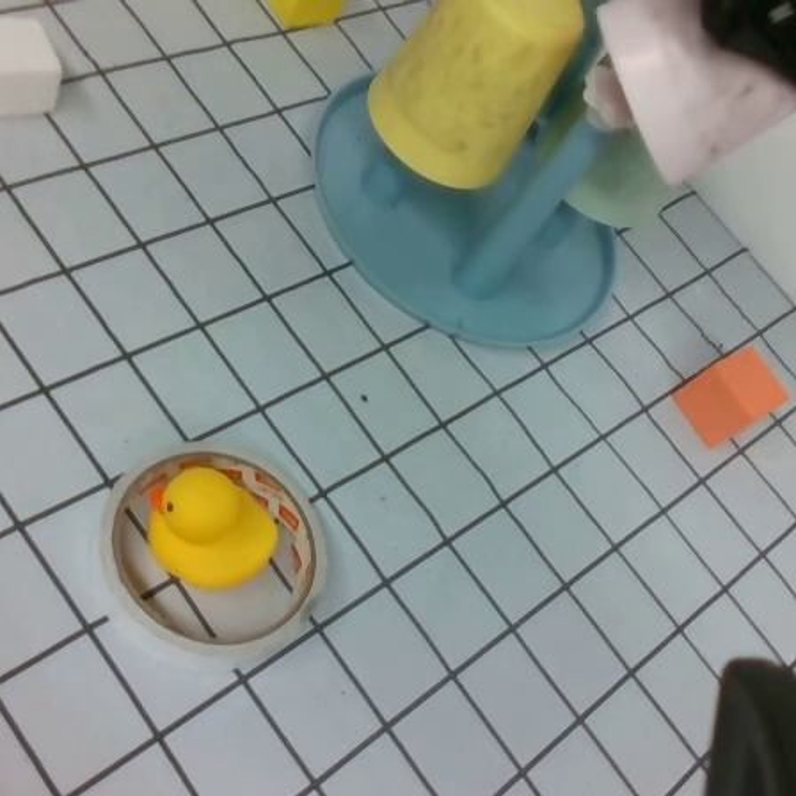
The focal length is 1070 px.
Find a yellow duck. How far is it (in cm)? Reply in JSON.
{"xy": [214, 537], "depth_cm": 41.3}
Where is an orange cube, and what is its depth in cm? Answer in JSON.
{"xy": [738, 390], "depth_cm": 57.6}
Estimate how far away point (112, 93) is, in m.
0.538
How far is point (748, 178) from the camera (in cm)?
68.0
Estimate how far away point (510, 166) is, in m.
0.612
